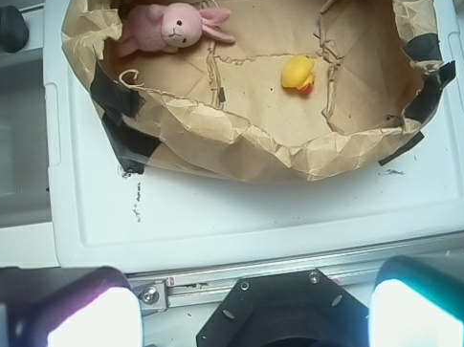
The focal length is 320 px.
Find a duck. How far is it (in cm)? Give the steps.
Location: (298, 73)
Opposite edges: (298, 55), (298, 92)
Size in the image = 92 − 55 = 37 px
Actual size ≈ 3.2 cm
Depth = focal length × actual size ÷ size in the image = 320 × 3.2 ÷ 37 = 27.7 cm
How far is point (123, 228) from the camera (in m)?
0.289
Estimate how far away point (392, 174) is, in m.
0.285
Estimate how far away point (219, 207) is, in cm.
28.8
